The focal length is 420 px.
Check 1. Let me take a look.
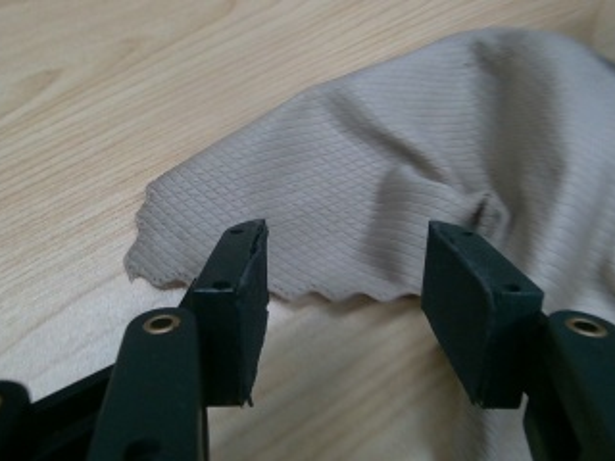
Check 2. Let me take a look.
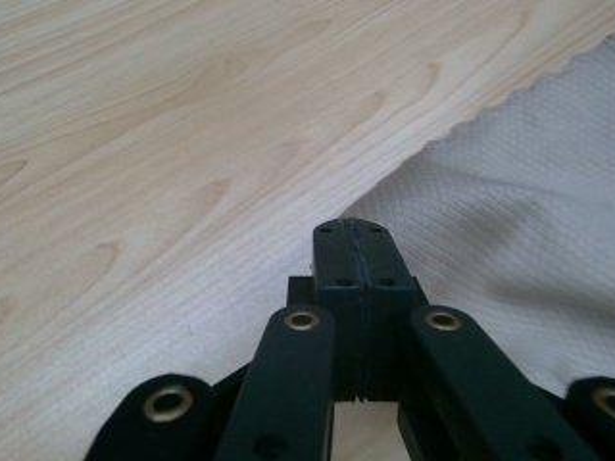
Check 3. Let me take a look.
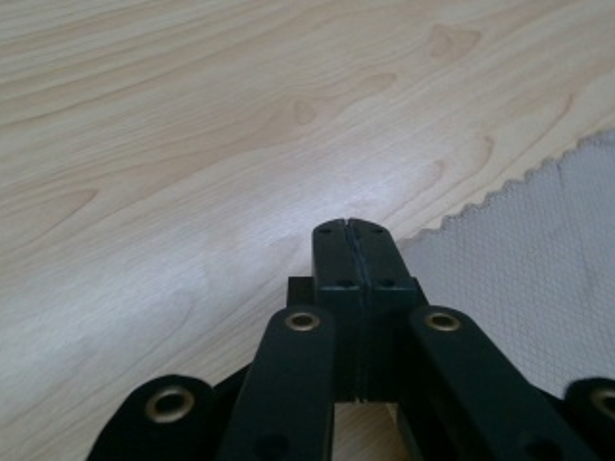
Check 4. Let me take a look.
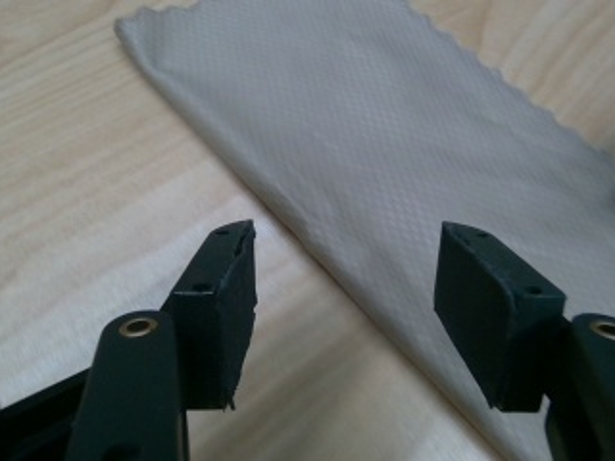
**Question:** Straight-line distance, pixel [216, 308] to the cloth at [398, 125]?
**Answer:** The vector from pixel [216, 308] to the cloth at [398, 125] has a length of 4.7 in.

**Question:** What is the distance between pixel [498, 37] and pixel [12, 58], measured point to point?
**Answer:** In the real scene, pixel [498, 37] and pixel [12, 58] are separated by 8.2 in, point to point.

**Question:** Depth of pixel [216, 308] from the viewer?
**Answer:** From where the picture was taken, pixel [216, 308] is about 2.8 in away.

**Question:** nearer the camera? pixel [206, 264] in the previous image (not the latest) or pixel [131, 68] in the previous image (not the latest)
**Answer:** Comparing pixel [206, 264] in the previous image (not the latest) and pixel [131, 68] in the previous image (not the latest), the smaller distance from the camera belongs to pixel [206, 264] in the previous image (not the latest).

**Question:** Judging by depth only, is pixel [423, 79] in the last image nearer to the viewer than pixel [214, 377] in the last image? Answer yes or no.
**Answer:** No.

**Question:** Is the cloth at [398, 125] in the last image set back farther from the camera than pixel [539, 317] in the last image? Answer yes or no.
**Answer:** Yes.

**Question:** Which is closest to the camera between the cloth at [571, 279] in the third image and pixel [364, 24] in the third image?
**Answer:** Measured from the camera, the closer of the cloth at [571, 279] in the third image and pixel [364, 24] in the third image is the cloth at [571, 279] in the third image.

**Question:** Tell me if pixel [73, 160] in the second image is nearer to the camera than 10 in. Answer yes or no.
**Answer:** Yes.

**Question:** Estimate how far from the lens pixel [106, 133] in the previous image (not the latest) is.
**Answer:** Pixel [106, 133] in the previous image (not the latest) lies at roughly 7.7 in from the camera.

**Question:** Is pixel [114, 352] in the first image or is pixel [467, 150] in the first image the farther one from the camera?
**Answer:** Of pixel [114, 352] in the first image and pixel [467, 150] in the first image, the more distant from the viewpoint is pixel [467, 150] in the first image.

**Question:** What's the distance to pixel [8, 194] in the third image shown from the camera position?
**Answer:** Pixel [8, 194] in the third image shown has a depth from the camera of 7.0 in.

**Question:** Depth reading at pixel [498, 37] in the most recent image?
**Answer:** Relative to the camera, pixel [498, 37] in the most recent image sits at a depth of 7.7 in.

